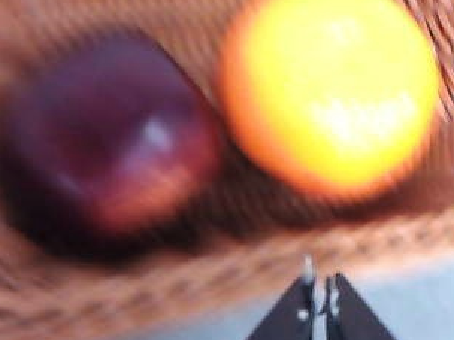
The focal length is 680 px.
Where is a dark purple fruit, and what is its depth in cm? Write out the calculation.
Position in the image: (109, 137)
Endpoints: (17, 188), (202, 96)
Size in pixels = √((202 − 17)² + (188 − 96)²) = 207 px
Physical size ≈ 5.9 cm
Depth = focal length × physical size / size in pixels = 680 × 5.9 / 207 = 19.4 cm
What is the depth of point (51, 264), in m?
0.200
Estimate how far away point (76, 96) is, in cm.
19.1
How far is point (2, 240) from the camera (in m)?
0.196
